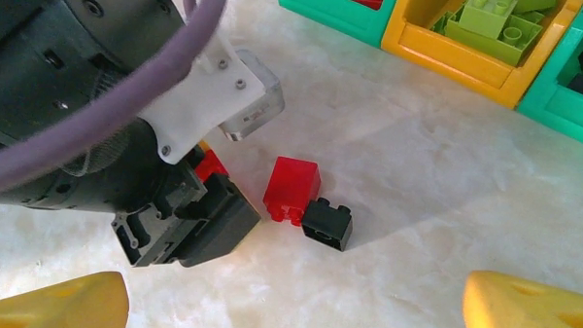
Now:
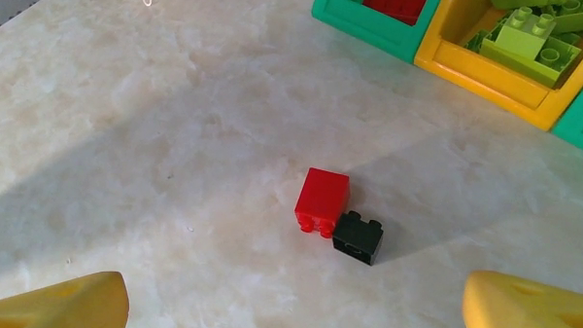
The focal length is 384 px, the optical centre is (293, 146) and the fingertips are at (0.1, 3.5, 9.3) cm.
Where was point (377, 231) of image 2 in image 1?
[345, 217]
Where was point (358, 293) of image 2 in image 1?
[330, 279]
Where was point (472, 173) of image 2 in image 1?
[441, 155]
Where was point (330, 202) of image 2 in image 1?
[299, 190]
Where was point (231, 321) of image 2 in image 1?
[204, 314]
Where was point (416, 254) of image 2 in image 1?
[386, 237]
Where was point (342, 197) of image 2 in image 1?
[311, 184]
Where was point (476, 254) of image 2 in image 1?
[446, 235]
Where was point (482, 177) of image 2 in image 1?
[451, 158]
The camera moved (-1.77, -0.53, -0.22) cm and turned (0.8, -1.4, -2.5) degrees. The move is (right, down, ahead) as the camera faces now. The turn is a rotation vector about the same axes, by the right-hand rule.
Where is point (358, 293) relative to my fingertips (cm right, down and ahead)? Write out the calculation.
In image 1: (330, 279)
Lens distortion: small
Without the rotation = (330, 279) rotated by (-0.8, 1.4, 2.5) degrees = (334, 287)
Disparity in x = 334 - 358 = -24 px
Pixels from centre = 334 - 293 = 41 px
Depth = (focal length * move right - pixels from centre * move ahead) / disparity = (384 * (-1.77) - 41 * (-0.22)) / (-24) = (-679.68 - (-9.02)) / (-24) = -670.66 / (-24) = 27.9 cm
Right of the camera = (x - centre x) * depth / focal length = (358 - 293) * 27.9 / 384 = 4.7 cm
Down from the camera = (y - centre y) * depth / focal length = (293 - 146) * 27.9 / 384 = 10.7 cm
From the fingertips = (right, down, depth) - fingertips = (4.7, 10.7, 27.9) - (0.1, 3.5, 9.3) = (4.6, 7.2, 18.6) cm
Between the fingers? no
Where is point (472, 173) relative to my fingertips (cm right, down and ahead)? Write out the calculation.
In image 1: (441, 155)
Lens distortion: small
Without the rotation = (441, 155) rotated by (-0.8, 1.4, 2.5) degrees = (451, 167)
Disparity in x = 451 - 472 = -21 px
Pixels from centre = 451 - 293 = 158 px
Depth = (focal length * move right - pixels from centre * move ahead) / disparity = (384 * (-1.77) - 158 * (-0.22)) / (-21) = (-679.68 - (-34.76)) / (-21) = -644.92 / (-21) = 30.7 cm
Right of the camera = (x - centre x) * depth / focal length = (472 - 293) * 30.7 / 384 = 14.3 cm
Down from the camera = (y - centre y) * depth / focal length = (173 - 146) * 30.7 / 384 = 2.2 cm
From the fingertips = (right, down, depth) - fingertips = (14.3, 2.2, 30.7) - (0.1, 3.5, 9.3) = (14.2, -1.3, 21.4) cm
Between the fingers? no
